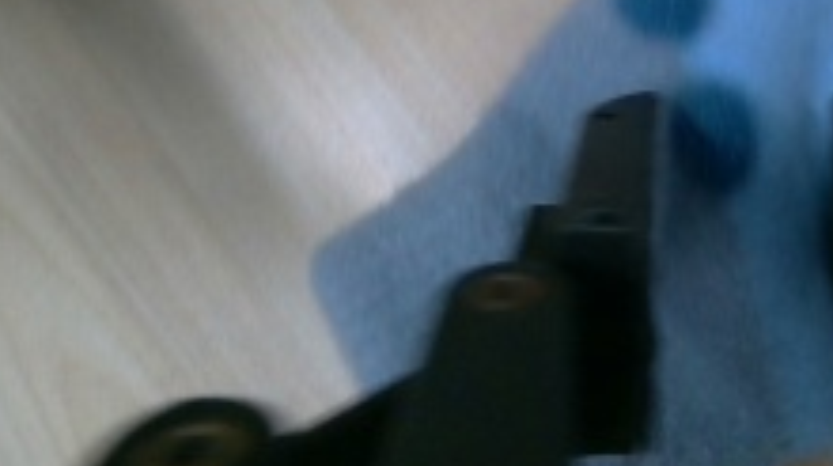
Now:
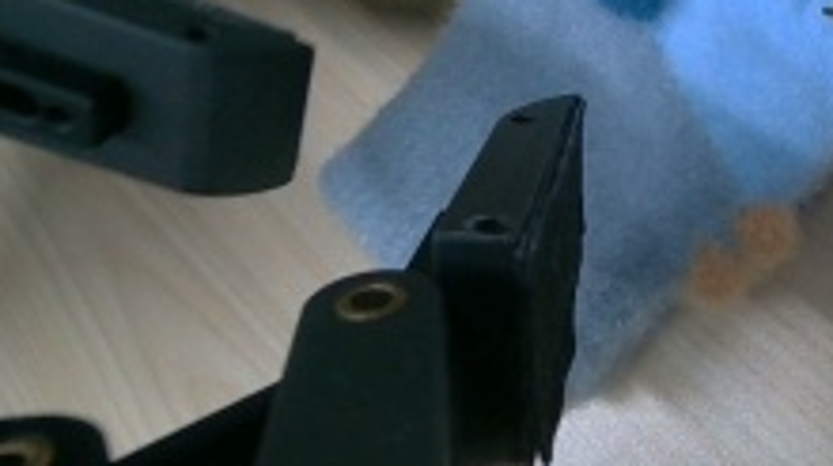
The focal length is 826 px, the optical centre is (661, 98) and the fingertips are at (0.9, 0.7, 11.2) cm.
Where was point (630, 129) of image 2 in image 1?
[695, 314]
